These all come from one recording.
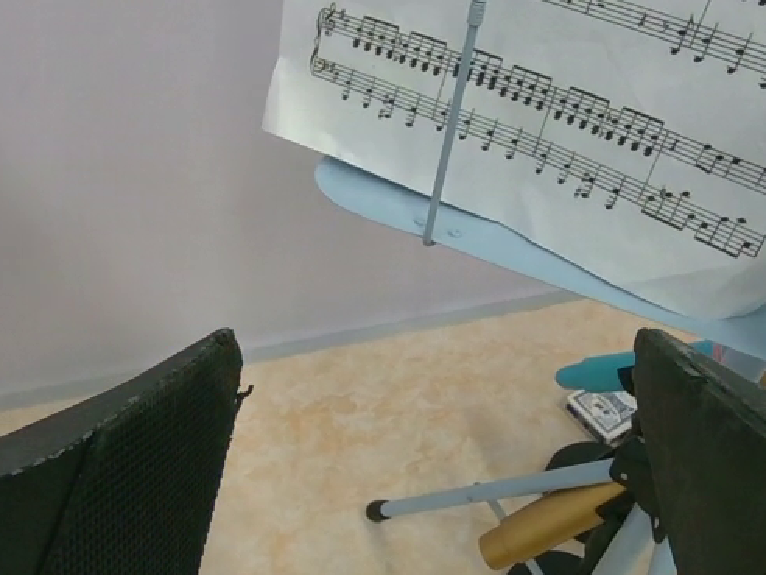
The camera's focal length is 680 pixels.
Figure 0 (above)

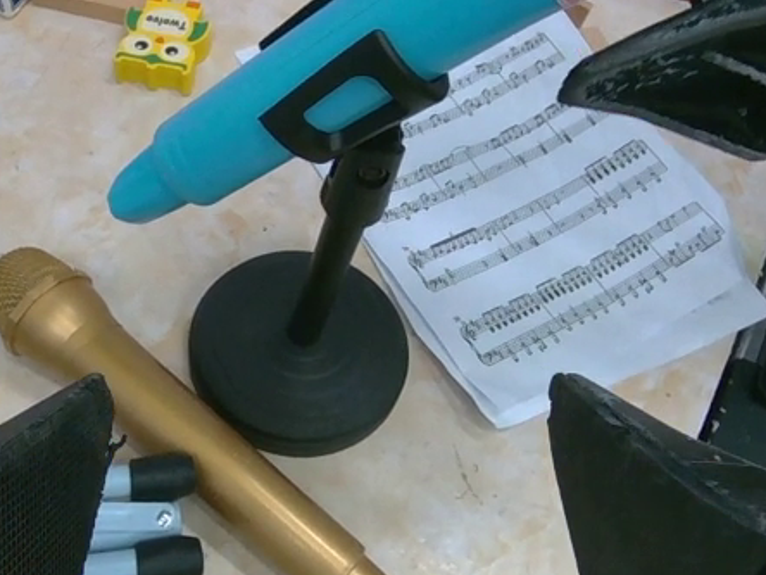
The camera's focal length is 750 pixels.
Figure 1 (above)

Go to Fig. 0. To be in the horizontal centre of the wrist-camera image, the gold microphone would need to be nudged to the left.
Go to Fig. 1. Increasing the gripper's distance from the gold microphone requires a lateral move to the right.
